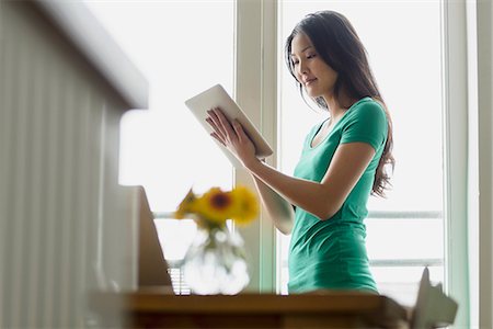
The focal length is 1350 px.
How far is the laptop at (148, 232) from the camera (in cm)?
305.3
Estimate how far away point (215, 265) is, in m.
2.494
